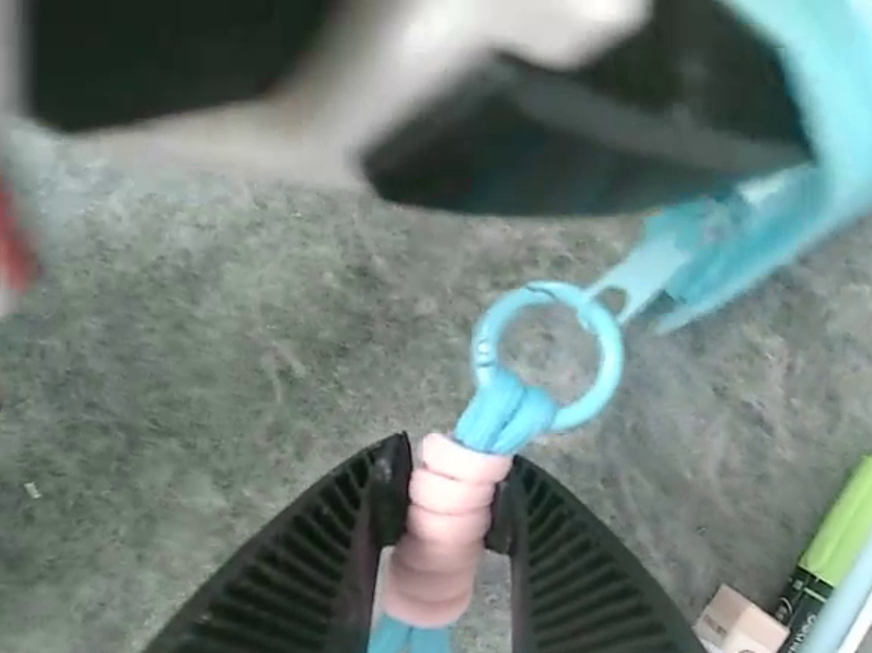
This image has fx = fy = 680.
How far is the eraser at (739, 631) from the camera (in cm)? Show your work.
Actual span ≈ 1.5 cm
Edges: (725, 652), (757, 606)
Apparent span = sqrt((757 - 725)^2 + (652 - 606)^2) = 56 px
Distance from the camera = focal length * actual span / apparent span = 680 * 1.5 / 56 = 18.2 cm
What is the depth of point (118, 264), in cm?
18.0
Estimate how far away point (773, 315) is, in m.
0.199
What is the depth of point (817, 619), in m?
0.196
